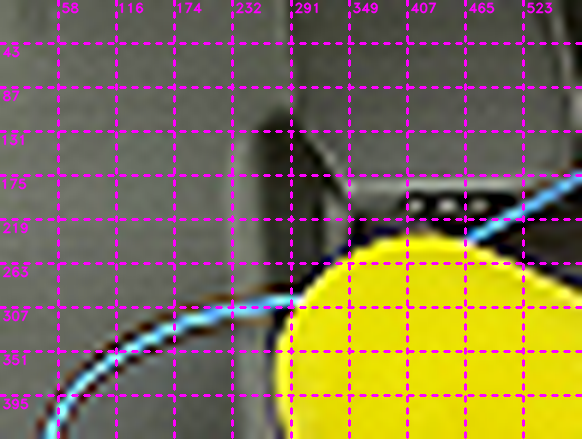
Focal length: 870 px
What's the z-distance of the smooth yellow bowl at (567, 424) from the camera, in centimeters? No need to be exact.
14
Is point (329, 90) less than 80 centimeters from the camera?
Yep.
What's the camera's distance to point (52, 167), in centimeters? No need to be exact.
39
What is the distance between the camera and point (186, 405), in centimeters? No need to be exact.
38
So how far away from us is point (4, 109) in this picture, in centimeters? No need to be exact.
38
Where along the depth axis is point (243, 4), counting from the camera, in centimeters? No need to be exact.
43
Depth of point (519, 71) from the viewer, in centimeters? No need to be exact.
53
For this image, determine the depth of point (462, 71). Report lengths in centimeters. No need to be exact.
52
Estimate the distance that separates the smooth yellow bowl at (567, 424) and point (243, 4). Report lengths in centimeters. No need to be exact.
33
